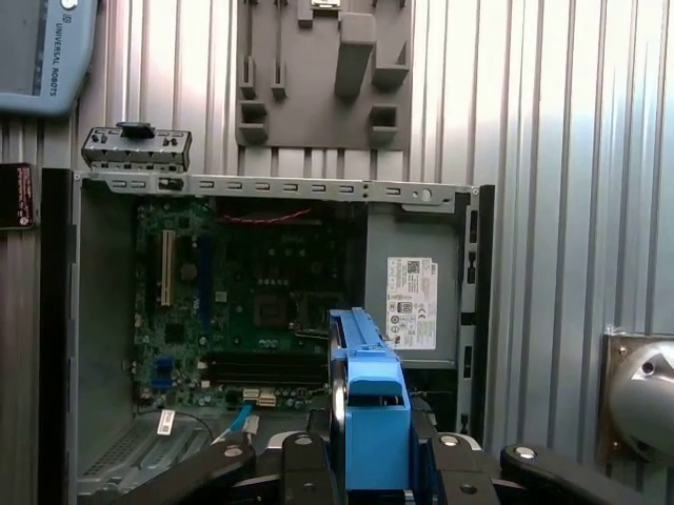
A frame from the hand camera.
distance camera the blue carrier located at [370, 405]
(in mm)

135 mm

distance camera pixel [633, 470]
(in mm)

529 mm

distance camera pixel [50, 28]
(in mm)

453 mm

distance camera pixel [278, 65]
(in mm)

469 mm

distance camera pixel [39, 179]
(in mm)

488 mm

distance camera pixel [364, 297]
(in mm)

352 mm

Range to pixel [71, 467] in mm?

333 mm

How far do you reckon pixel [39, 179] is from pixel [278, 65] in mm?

313 mm

